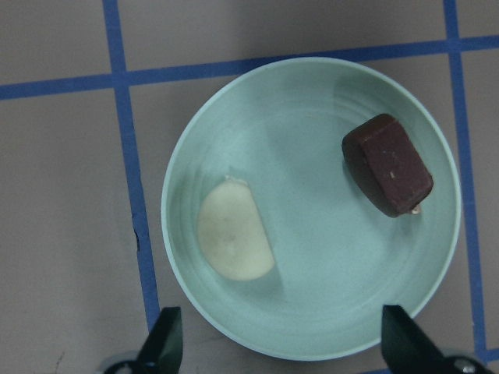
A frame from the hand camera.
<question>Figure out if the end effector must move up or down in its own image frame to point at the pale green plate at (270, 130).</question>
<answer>Up.</answer>
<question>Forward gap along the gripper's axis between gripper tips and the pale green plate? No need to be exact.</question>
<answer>10 centimetres.</answer>
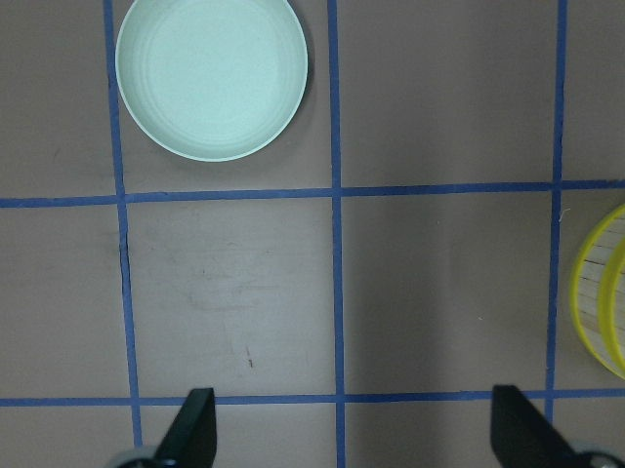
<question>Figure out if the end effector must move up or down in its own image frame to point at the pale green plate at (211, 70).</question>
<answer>Up.</answer>
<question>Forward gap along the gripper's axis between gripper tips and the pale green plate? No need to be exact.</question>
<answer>35 centimetres.</answer>
